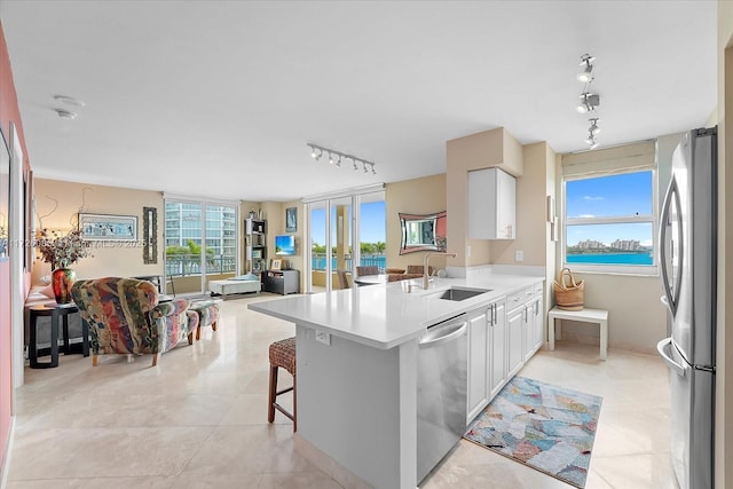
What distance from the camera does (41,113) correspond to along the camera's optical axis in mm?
2895

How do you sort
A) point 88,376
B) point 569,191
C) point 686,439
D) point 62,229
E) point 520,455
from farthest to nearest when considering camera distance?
1. point 62,229
2. point 569,191
3. point 88,376
4. point 520,455
5. point 686,439

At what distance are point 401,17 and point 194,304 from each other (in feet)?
13.7

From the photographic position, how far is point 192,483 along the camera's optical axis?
1.75m

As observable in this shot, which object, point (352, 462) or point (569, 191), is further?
point (569, 191)

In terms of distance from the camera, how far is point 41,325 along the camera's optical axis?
3.57m

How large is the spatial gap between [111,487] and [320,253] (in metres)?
6.58

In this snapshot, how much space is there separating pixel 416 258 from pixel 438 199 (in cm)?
113

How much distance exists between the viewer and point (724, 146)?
4.04 ft

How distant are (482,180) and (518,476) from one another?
2.57 m

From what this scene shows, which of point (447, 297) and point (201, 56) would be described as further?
point (447, 297)

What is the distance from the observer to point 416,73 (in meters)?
2.27

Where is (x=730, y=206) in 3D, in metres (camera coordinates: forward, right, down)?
(1.21, 1.35, -0.14)

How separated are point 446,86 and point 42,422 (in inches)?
152

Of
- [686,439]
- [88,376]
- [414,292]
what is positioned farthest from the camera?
[88,376]

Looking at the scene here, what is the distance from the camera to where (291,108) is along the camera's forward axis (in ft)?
9.32

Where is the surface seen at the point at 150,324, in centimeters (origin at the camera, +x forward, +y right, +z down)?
(344, -229, 85)

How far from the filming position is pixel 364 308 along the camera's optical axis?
6.47 feet

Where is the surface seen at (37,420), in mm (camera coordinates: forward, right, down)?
(2359, -2396, 1284)

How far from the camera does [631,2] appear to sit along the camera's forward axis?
5.26 feet

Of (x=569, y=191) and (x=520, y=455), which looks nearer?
(x=520, y=455)

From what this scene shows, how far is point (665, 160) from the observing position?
11.5 ft

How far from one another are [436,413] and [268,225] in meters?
7.92
